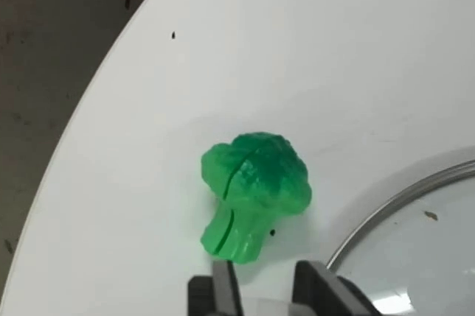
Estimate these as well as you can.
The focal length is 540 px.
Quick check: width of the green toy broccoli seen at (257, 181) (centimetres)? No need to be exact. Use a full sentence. The green toy broccoli seen at (257, 181) is approximately 4 centimetres in width.
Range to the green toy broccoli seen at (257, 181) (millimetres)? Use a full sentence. The range from the camera to the green toy broccoli seen at (257, 181) is 233 millimetres.
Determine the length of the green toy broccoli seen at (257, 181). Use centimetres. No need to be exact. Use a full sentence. The overall length of the green toy broccoli seen at (257, 181) works out to 6 centimetres.
